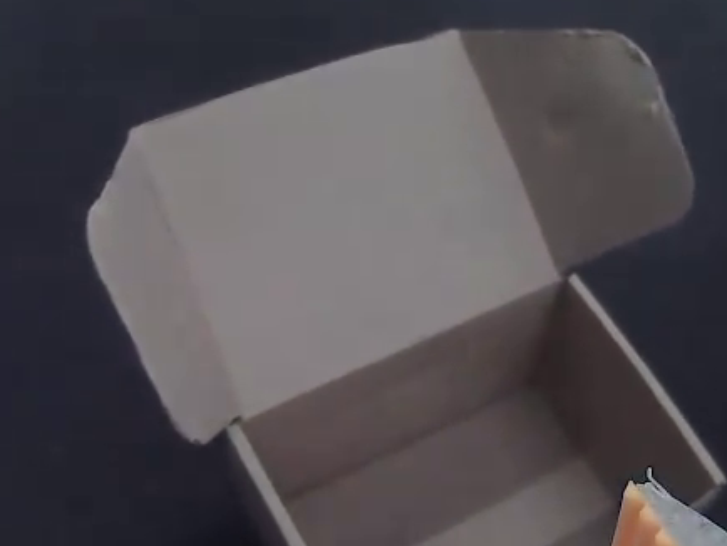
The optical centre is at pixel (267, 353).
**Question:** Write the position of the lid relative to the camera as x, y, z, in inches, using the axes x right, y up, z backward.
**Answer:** (0.4, 2.0, -14.8)

